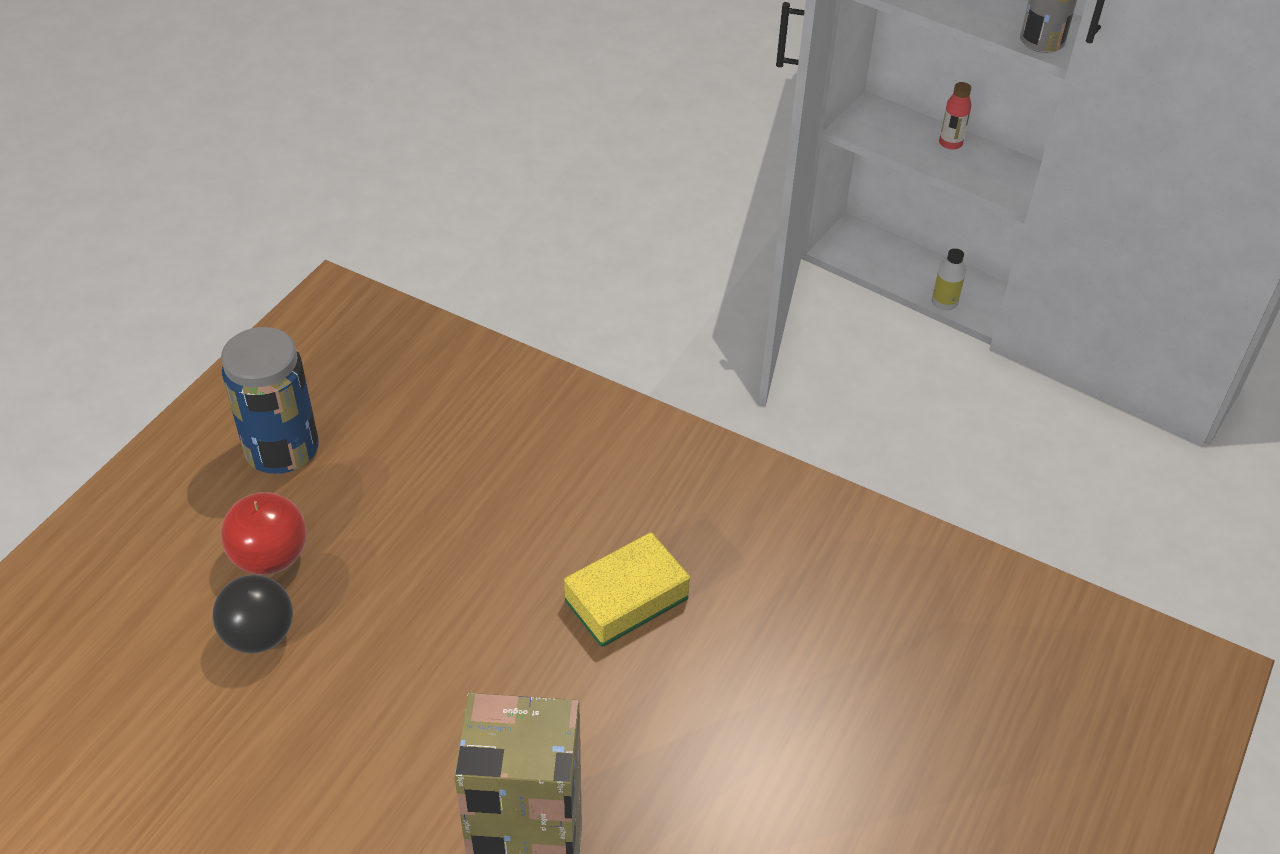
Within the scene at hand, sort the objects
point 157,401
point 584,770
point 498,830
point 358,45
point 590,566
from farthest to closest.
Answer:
point 358,45 > point 157,401 > point 590,566 > point 584,770 > point 498,830

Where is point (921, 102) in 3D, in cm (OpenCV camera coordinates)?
(52.8, -60.9, 274.4)

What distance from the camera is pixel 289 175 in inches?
122.02

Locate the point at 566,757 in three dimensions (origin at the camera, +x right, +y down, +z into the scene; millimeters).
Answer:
(-50, 223, 987)

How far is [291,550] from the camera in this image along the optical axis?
1.291 meters

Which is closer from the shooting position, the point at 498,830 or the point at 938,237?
the point at 498,830

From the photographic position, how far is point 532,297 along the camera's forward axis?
9.389 ft

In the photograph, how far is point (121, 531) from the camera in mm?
1351

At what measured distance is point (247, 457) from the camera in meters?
1.393

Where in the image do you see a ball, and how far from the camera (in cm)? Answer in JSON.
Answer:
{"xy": [252, 614], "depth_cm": 122.0}

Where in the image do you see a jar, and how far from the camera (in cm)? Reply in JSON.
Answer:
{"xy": [269, 400], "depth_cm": 132.0}

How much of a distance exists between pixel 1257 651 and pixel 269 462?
1.681 metres

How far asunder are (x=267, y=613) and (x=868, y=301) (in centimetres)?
186.0

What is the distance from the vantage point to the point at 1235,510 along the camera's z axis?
99.87 inches

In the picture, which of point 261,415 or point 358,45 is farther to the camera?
point 358,45

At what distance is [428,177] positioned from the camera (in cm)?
310.4

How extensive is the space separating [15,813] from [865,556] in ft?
2.469

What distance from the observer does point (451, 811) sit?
116.9cm

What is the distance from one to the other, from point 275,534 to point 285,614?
7.7 centimetres
